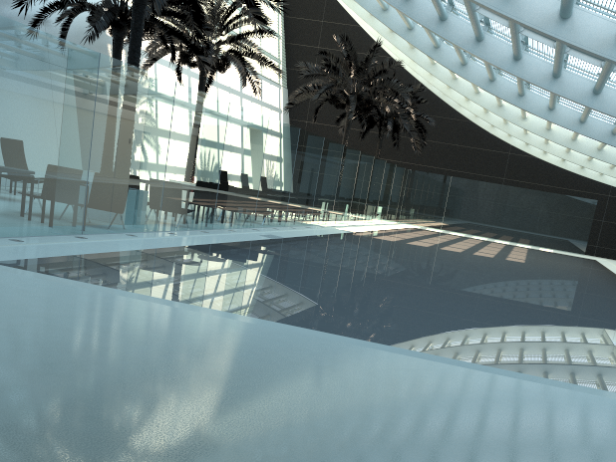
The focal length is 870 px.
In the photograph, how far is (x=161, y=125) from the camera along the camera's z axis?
623 inches

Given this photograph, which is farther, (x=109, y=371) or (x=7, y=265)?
(x=7, y=265)

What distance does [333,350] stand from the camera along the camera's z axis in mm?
7457

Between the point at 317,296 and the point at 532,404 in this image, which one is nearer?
the point at 532,404

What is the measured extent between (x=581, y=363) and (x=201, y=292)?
4.28m

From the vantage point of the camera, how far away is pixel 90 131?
13.4m

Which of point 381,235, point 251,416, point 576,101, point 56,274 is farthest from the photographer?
point 381,235

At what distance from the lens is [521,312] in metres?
13.4

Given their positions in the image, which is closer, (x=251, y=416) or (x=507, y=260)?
(x=251, y=416)

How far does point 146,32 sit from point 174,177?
25.1ft

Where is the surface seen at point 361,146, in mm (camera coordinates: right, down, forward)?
(2756, -4222, 46760)

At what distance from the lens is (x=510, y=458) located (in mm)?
4985

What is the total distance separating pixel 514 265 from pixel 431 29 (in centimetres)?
780

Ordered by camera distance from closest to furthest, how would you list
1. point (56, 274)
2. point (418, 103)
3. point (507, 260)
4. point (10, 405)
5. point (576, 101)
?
point (10, 405) → point (56, 274) → point (576, 101) → point (507, 260) → point (418, 103)

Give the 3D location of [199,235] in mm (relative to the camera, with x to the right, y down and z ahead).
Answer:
(-2113, 105, 17277)

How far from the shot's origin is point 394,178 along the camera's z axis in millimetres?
41122

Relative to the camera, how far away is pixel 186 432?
447cm

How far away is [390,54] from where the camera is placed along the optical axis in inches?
1803

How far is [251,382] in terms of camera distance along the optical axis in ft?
19.1

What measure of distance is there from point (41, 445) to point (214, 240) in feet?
42.8

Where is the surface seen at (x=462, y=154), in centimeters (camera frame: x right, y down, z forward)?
(776, -372, 4547)

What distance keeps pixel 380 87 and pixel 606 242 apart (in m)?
15.7

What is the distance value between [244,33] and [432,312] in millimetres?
18868
